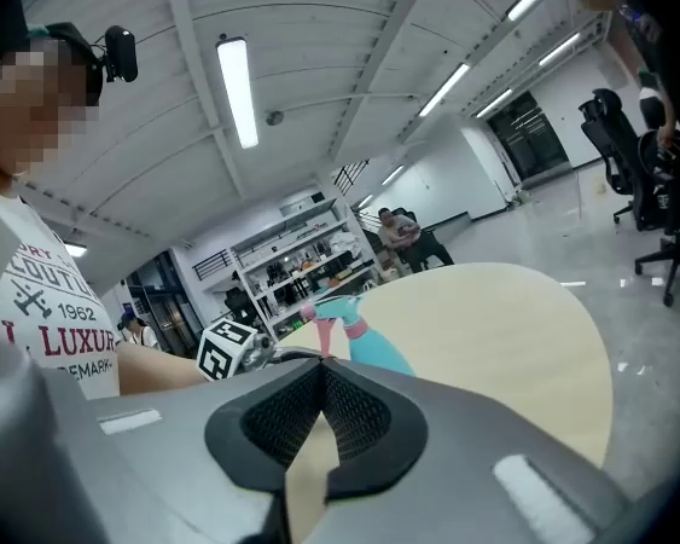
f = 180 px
1. How much greater is the camera distance to the point at (x=325, y=106) than to the bottle seen at (x=364, y=336)?
A: 2.4 m B: 1.2 m C: 1.7 m D: 0.9 m
C
2. What's the depth of the point at (x=257, y=358) in this frame?
A: 0.4 m B: 0.2 m
B
3. Which one is more distant from the lens: the point at (x=164, y=202) or the point at (x=332, y=192)?
A: the point at (x=164, y=202) B: the point at (x=332, y=192)
B
4. How far are the point at (x=332, y=192) and the bottle seen at (x=364, y=336) from each other?
A: 3.5 m B: 1.9 m
A
5. Depth estimate for the point at (x=335, y=241), please.
A: 4.2 m B: 1.9 m C: 2.8 m
C
6. Based on this photo, what's the distance between the point at (x=257, y=358) and the point at (x=173, y=177)?
A: 4.0 m B: 2.7 m
B
